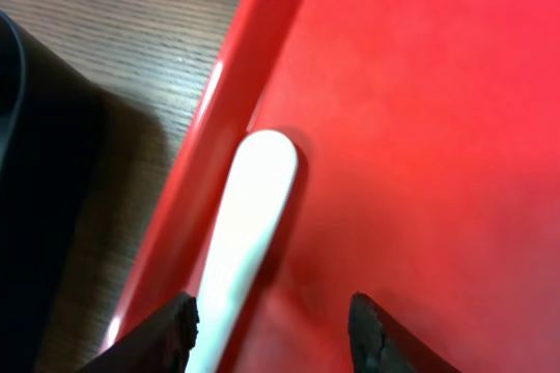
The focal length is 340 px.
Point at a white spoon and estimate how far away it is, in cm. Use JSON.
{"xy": [263, 171], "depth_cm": 11.7}
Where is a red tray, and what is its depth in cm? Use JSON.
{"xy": [431, 96], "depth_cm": 11.1}
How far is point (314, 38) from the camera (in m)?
0.122
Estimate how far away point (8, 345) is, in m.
0.125
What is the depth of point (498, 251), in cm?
10.4
